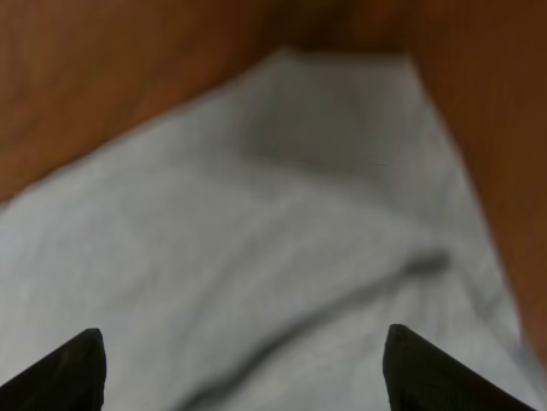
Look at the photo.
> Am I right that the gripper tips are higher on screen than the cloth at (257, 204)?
No
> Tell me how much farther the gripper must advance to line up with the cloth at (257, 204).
About 101 mm
